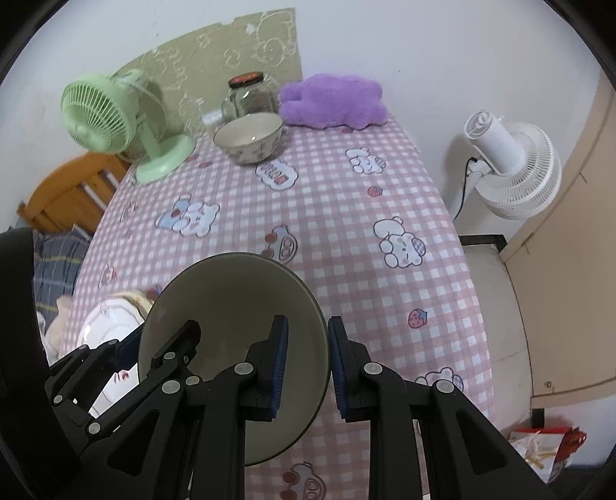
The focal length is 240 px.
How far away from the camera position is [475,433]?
4.3 centimetres

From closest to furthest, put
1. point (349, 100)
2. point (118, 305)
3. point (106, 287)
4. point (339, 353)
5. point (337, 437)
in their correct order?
point (339, 353), point (337, 437), point (118, 305), point (106, 287), point (349, 100)

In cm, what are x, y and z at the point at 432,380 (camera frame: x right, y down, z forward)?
(13.7, 12.7, 20.9)

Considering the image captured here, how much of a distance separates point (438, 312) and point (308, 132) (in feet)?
1.361

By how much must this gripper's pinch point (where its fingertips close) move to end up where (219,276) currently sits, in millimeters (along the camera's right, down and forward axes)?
(-56, -28, 14)

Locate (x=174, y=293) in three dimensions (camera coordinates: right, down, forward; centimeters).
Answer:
(-8.8, 2.0, 14.0)

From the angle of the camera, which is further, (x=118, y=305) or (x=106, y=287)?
(x=106, y=287)

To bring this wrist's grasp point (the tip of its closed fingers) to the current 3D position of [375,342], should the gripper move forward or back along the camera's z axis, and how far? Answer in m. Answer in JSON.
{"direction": "forward", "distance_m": 0.110}

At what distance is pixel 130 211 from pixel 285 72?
0.457 meters

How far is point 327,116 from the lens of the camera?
1.353 feet

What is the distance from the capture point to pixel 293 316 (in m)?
0.124

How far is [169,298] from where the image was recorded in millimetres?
139

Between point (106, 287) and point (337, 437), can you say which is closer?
point (337, 437)

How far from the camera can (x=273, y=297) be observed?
13.4 centimetres

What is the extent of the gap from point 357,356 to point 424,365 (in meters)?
0.186

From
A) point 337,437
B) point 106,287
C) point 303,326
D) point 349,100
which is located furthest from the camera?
point 349,100

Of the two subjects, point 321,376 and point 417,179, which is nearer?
point 321,376

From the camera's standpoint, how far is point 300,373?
113 mm

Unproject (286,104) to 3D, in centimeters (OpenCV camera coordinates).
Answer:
(-4.2, -34.0, 42.1)

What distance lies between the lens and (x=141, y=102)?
0.389m

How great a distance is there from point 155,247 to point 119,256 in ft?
0.317

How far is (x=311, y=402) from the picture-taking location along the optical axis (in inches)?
3.86

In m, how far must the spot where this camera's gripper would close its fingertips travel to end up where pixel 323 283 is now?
0.151

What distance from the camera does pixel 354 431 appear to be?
0.195 meters

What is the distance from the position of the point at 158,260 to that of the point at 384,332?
1.110 ft

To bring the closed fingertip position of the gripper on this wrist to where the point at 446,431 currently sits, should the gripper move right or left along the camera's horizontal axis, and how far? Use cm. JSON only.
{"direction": "right", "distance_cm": 3.9}

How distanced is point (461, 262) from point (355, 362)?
27.0cm
